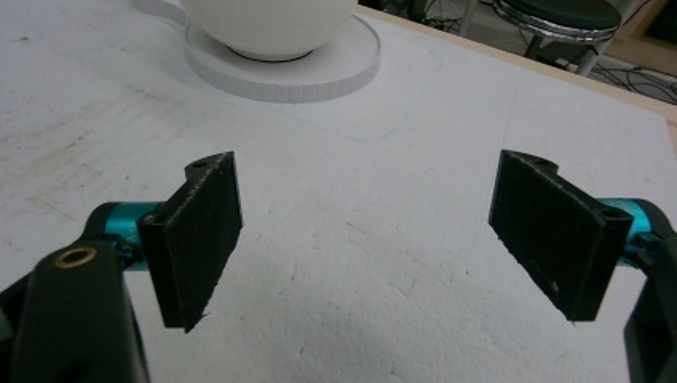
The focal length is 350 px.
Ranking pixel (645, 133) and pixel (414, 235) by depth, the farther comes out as pixel (645, 133).
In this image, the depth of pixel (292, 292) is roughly 15.7 cm.
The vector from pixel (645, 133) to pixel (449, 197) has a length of 20.4 cm.
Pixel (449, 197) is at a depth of 20.7 cm.
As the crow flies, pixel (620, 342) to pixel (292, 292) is 15.1 cm.
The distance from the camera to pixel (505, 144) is 24.9 cm.
